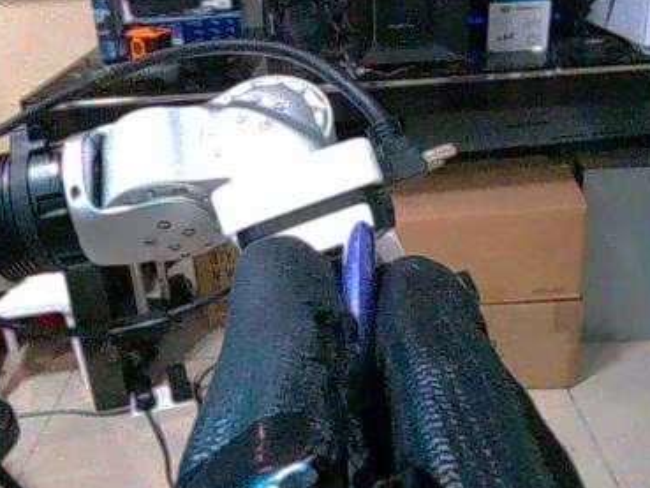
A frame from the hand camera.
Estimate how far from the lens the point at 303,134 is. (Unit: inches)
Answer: 10.9 inches
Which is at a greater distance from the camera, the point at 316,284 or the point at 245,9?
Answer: The point at 245,9
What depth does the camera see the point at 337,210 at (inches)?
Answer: 9.5 inches
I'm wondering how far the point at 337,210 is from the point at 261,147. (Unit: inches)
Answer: 2.0 inches
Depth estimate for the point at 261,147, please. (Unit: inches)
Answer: 10.8 inches
